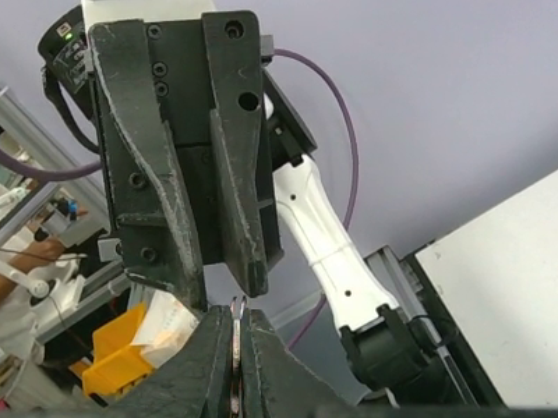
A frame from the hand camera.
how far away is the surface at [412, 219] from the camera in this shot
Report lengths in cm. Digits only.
87.7
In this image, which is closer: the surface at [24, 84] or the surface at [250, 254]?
surface at [250, 254]
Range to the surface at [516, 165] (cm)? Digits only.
84.7
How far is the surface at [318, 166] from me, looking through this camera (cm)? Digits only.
82.2
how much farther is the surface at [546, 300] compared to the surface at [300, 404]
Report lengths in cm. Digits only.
57.2
